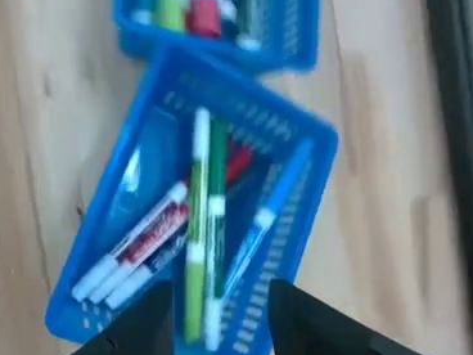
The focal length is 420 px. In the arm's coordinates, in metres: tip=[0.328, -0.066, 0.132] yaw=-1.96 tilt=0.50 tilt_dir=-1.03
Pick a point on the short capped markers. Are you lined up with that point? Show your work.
Short capped markers: pixel (199, 220)
Going straight down, the gripper lands at: (126, 263)
Error right in the picture ≈ 0.041 m
Error up in the picture ≈ 0.024 m
Picture right, in the arm's axes = (cos(yaw), sin(yaw)) = (cos(-1.96), sin(-1.96)) = (-0.379, -0.925)
Picture up, in the arm's axes = (-sin(yaw), cos(yaw)) = (0.925, -0.379)
Move = error right × picture right + error up × picture up = 0.041 × (-0.379, -0.925) + 0.024 × (0.925, -0.379) = (0.007, -0.047) m
Goal = tip + move = (0.328, -0.066) + (0.007, -0.047) = (0.335, -0.113) m
Distance to move = √(0.007² + (-0.047)²) = 0.048 m
Lined up (within 0.02 m)? 0.048 ≥ 0.02, so no
